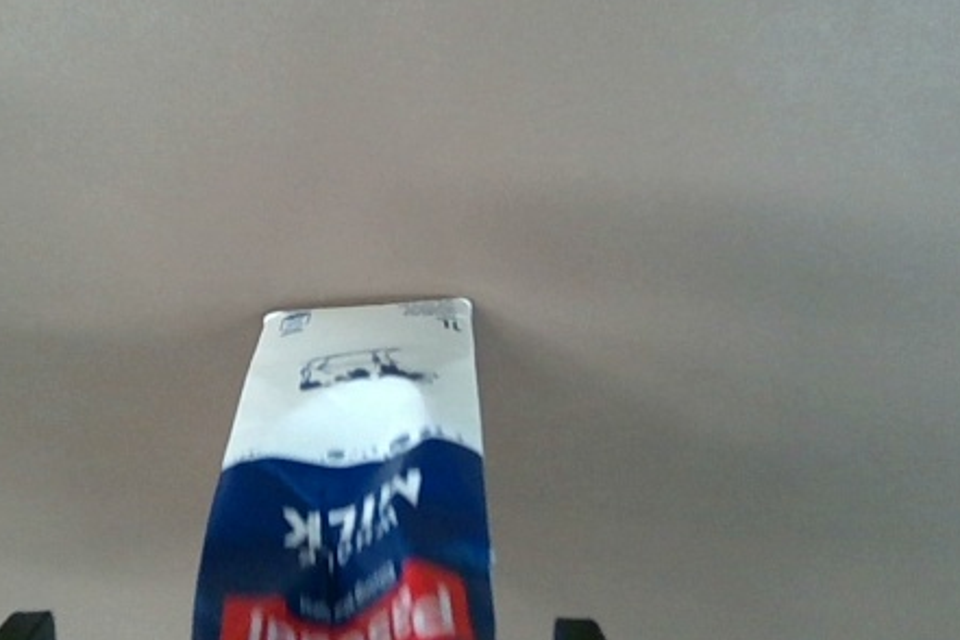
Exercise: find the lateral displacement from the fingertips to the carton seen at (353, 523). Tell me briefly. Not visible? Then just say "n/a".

Around 8mm to the right.

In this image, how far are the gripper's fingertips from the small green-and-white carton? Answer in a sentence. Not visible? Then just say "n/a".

n/a

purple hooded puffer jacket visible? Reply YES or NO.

NO

